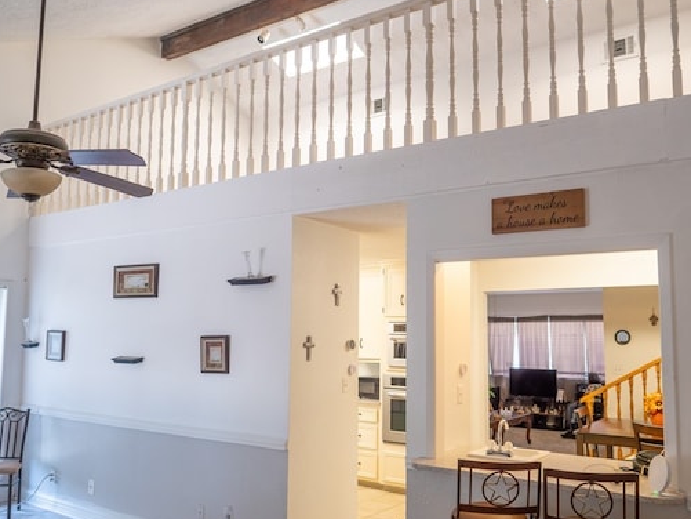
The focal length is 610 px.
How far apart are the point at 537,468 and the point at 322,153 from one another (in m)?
5.18

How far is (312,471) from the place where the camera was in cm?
438

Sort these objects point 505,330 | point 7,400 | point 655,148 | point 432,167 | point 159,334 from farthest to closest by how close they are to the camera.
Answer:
point 505,330 > point 7,400 > point 159,334 > point 432,167 > point 655,148

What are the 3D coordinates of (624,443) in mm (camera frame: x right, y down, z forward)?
(2173, 1437, 4693)

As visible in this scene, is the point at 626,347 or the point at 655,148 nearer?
the point at 655,148

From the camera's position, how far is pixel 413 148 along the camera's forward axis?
3.84 m

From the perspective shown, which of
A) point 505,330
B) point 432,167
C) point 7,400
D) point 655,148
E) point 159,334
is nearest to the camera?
point 655,148

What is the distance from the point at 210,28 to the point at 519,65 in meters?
3.45

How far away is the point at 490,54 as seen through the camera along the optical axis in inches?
249

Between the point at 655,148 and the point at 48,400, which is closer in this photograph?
the point at 655,148

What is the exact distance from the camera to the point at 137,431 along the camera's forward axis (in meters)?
5.06

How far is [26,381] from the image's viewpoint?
6.10 meters

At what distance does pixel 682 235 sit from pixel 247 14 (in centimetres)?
514

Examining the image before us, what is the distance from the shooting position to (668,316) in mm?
2945

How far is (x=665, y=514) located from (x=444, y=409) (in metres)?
1.38

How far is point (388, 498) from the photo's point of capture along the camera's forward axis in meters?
6.05

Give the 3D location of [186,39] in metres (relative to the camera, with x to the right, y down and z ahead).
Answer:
(-1.87, -2.60, 7.23)

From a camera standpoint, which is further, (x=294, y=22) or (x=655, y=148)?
(x=294, y=22)

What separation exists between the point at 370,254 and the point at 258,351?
199 cm

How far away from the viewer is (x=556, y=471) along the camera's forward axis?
2.90 m

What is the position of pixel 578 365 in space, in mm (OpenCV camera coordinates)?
(4186, 1897, 10838)

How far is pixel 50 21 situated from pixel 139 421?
363 centimetres

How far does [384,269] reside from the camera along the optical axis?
655cm
